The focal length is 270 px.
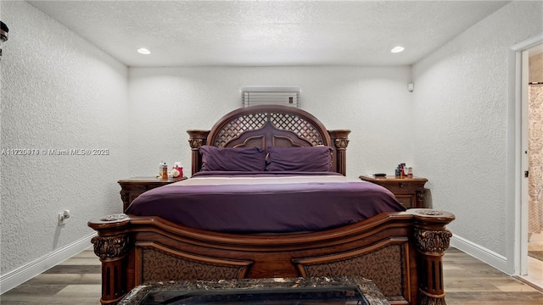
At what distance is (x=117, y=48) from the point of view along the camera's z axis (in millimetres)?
3340

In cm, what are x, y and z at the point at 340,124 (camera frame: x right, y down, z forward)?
(103, -42, 399)

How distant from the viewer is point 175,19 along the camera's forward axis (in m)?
2.63

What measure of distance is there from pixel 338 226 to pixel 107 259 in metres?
1.31

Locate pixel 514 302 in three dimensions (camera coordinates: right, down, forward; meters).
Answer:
(1.65, 1.02, 1.83)

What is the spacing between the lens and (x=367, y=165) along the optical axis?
3.99 meters

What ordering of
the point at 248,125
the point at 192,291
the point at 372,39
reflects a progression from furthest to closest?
1. the point at 248,125
2. the point at 372,39
3. the point at 192,291

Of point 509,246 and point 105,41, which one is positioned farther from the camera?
point 105,41

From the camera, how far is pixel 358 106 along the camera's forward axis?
3998mm

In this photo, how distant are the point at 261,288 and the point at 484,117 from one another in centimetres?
267

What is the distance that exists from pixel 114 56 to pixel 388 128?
3.97 metres

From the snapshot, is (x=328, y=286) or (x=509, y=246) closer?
(x=328, y=286)

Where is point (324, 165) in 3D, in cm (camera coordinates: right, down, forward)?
(63, 16, 317)

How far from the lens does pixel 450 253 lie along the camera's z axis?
278 centimetres

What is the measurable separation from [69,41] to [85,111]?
2.42ft

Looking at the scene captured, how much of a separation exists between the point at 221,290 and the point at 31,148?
2270mm

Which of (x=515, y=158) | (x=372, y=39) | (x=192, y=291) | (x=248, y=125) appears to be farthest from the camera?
(x=248, y=125)

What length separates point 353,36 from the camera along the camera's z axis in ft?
9.80

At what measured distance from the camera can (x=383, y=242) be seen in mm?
1588

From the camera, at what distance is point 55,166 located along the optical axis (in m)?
2.63

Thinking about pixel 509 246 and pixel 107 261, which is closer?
pixel 107 261

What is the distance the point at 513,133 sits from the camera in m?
2.31

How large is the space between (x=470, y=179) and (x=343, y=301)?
2.38 meters
